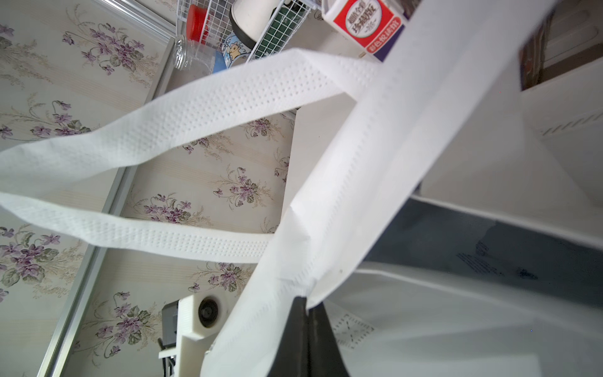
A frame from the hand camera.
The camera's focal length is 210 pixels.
Give the depth of the point at x=87, y=34 relative to the camera.
1: 47.9cm
2: 25.0cm
1
Tell me if the point at x=102, y=272 is farther away than the point at x=252, y=179.
1: No
2: Yes
1
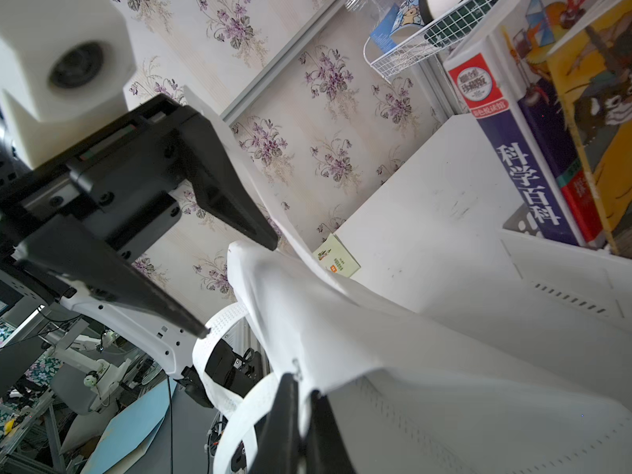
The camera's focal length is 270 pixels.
Give the depth of the point at x=464, y=288 relative to the camera.
1: 70.4cm
2: 36.5cm
2
Tell me if the point at x=531, y=286 is farther away than the point at x=31, y=27.
1: Yes
2: No
1
